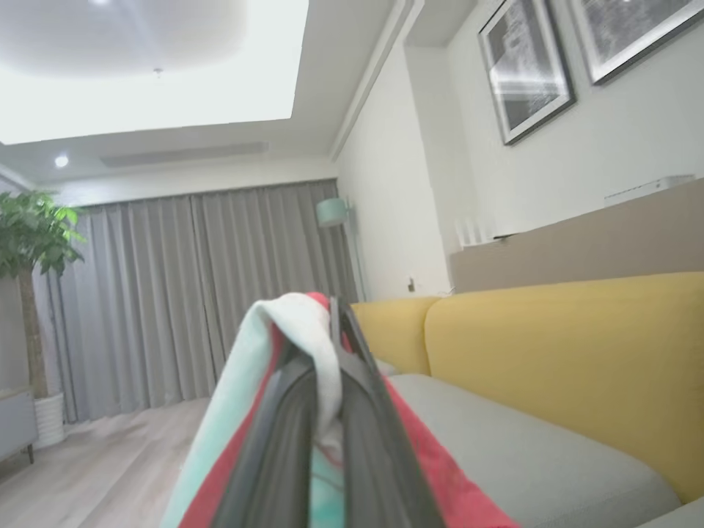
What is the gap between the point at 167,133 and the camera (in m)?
2.881

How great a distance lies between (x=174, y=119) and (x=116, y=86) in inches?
19.65

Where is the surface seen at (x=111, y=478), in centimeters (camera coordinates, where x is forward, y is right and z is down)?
(167.7, -124.1, 111.3)

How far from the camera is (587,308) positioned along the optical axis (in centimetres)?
88.8

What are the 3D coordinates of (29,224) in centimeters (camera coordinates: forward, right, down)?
(229.0, -225.1, -28.1)

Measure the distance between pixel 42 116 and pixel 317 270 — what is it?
2.529m

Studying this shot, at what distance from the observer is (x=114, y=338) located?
10.218ft

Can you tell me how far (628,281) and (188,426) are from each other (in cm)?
261.9

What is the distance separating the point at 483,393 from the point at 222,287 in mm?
2777

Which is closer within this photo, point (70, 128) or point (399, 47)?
point (399, 47)

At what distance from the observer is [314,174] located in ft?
12.407

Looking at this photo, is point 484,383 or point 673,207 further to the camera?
point 484,383

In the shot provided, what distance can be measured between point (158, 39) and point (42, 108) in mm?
1060

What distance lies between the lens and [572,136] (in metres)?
1.481

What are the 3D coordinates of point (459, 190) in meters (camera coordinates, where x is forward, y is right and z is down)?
(2.071, 0.594, -0.410)

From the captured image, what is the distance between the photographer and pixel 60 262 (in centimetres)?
248.8

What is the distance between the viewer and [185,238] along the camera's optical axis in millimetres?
3411

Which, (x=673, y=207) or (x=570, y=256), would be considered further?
(x=570, y=256)

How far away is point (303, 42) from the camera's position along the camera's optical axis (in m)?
2.266

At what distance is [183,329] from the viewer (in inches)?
129.19

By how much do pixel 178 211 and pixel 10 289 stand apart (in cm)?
150.3

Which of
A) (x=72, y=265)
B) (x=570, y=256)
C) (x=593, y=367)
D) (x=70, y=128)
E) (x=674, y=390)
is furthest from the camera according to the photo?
(x=72, y=265)

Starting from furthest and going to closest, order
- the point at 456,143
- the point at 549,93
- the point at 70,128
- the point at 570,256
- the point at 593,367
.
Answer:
the point at 70,128, the point at 456,143, the point at 549,93, the point at 570,256, the point at 593,367
